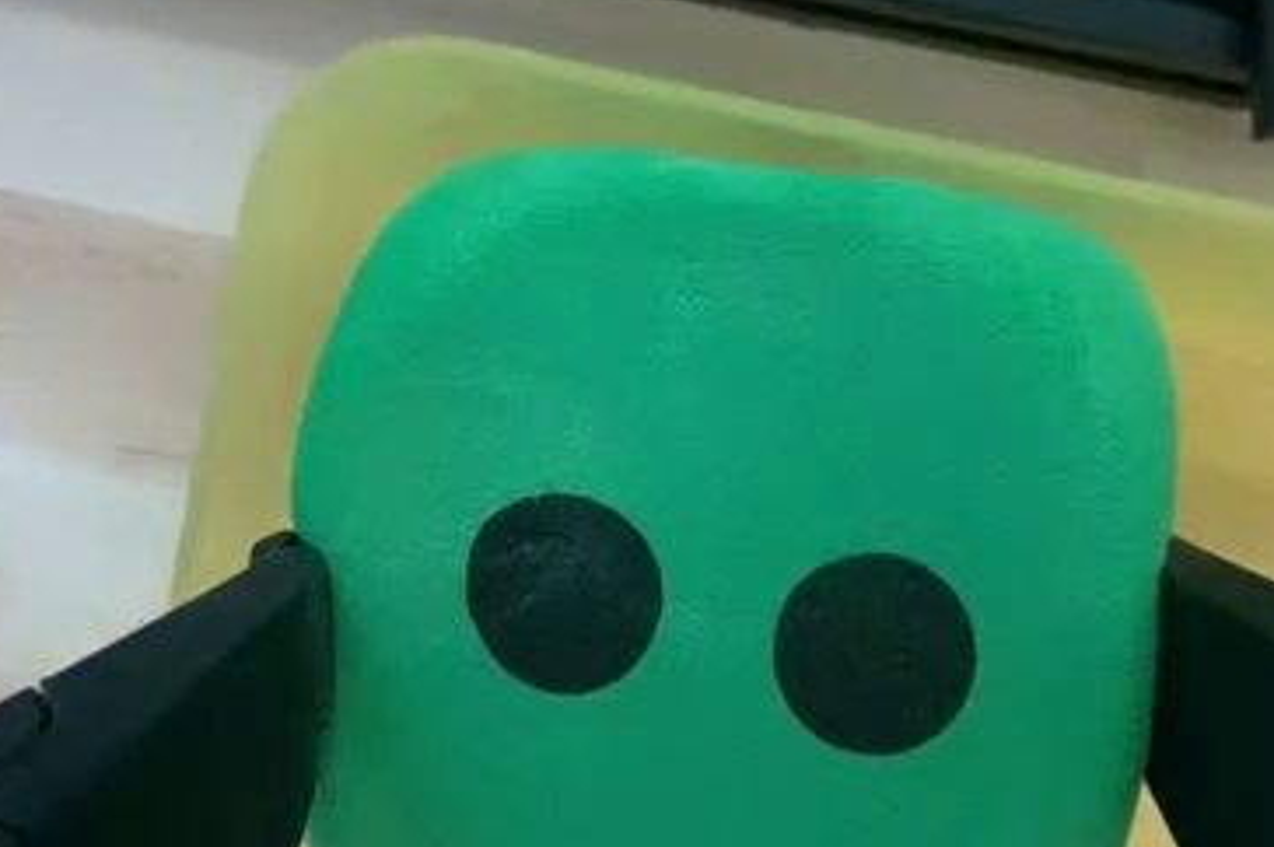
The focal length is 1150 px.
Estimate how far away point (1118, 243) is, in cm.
16.4
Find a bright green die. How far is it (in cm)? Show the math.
Pixel: (736, 442)
Edges: (331, 558), (1153, 648)
Apparent size = sqrt((1153 - 331)**2 + (648 - 558)**2) = 827 px
Real size ~ 7.1 cm
Distance = focal length * real size / apparent size = 1150 * 7.1 / 827 = 9.9 cm
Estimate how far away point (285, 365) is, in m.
0.188
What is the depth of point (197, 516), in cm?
19.2
